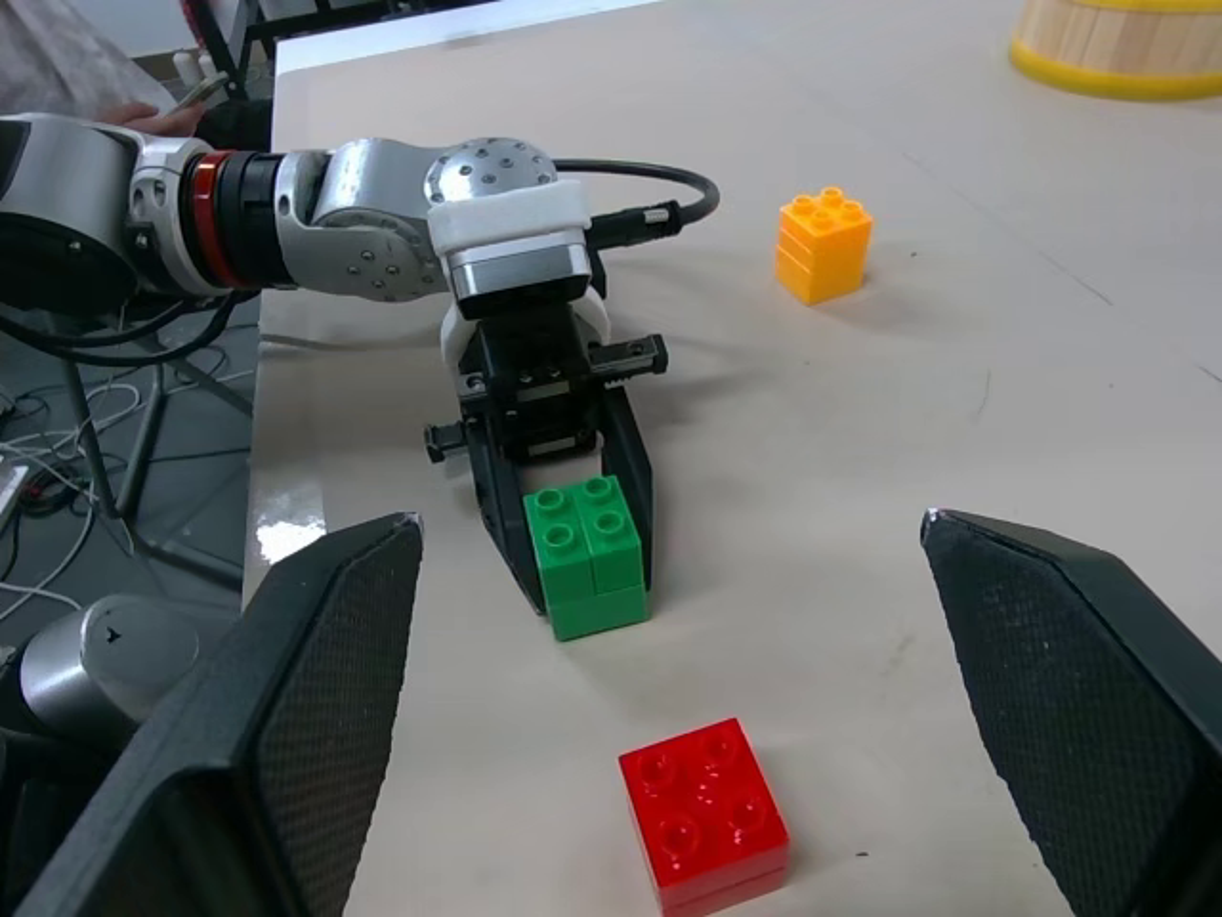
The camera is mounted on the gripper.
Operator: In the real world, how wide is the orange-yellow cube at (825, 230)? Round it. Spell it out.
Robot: four centimetres
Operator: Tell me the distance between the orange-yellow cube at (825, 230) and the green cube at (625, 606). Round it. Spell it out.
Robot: twenty centimetres
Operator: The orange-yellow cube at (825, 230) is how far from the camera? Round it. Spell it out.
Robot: thirty-four centimetres
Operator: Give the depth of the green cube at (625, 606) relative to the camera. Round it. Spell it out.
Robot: twenty-four centimetres
